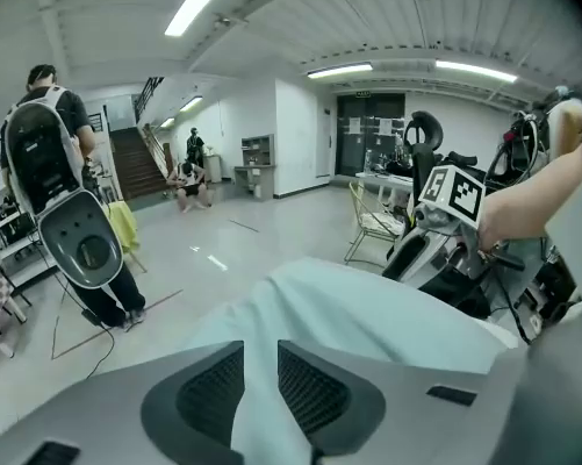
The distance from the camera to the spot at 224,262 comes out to 159cm.
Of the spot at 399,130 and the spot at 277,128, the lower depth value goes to the spot at 277,128.
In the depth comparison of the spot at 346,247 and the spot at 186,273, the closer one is the spot at 186,273.
